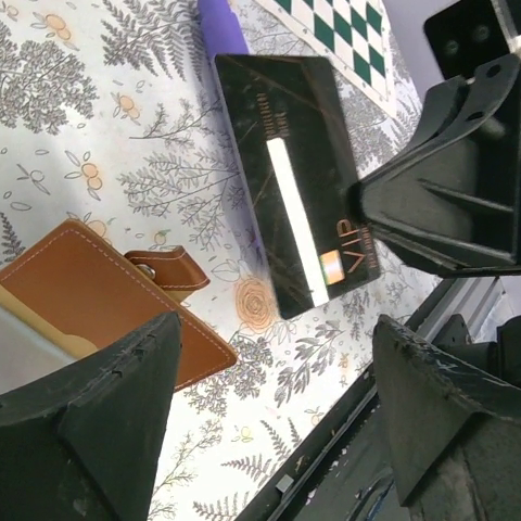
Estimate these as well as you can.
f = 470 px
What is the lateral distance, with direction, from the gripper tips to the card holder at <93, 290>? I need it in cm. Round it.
8 centimetres left
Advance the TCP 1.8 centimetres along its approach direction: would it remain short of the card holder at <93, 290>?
yes
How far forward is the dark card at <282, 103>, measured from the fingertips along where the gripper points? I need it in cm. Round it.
6 centimetres
